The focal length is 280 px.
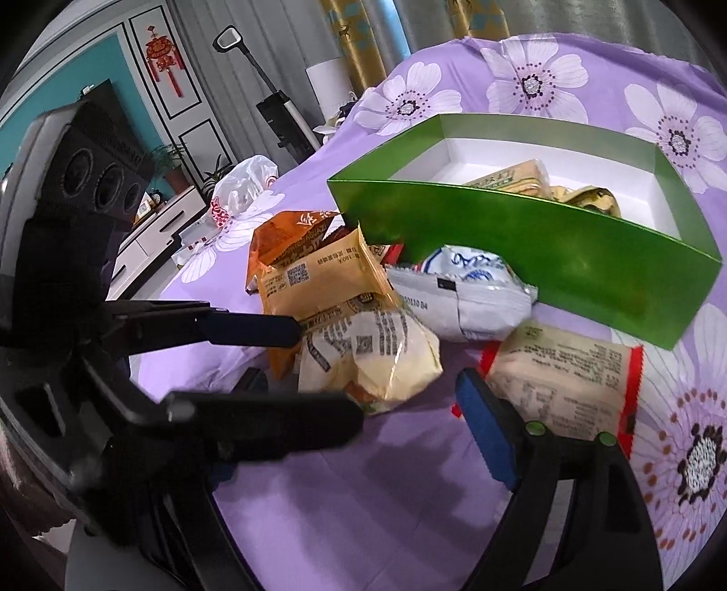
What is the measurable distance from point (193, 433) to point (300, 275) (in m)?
0.135

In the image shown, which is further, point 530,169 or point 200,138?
point 200,138

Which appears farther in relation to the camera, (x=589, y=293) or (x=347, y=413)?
(x=589, y=293)

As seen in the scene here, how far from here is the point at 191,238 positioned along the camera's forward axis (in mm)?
818

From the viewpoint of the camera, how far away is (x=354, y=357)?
0.112 meters

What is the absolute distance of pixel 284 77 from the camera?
3.758 feet

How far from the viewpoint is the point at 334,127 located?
2.219 ft

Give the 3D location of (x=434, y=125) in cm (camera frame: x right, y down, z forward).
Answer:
(8.2, -20.4, 27.9)

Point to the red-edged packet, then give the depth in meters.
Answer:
[564, 387], 0.099 meters

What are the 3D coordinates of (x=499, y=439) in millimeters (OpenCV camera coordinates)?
(41, 43, 70)

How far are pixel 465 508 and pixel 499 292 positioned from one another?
0.092 m

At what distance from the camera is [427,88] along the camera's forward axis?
0.480 m

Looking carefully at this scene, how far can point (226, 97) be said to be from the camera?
1501 mm

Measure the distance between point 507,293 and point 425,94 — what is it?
601mm

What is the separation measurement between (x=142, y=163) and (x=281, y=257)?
0.109 m

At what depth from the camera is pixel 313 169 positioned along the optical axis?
0.449 meters

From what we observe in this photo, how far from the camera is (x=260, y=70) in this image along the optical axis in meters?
0.926

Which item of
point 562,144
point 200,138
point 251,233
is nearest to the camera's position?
point 562,144
